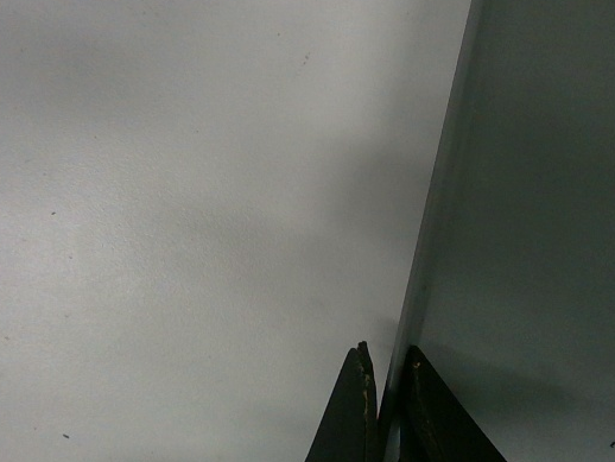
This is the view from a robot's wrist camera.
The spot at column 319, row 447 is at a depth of 0.069 m.
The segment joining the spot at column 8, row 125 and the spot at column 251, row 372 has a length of 0.086 m.
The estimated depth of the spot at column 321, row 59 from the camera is 0.122 m.
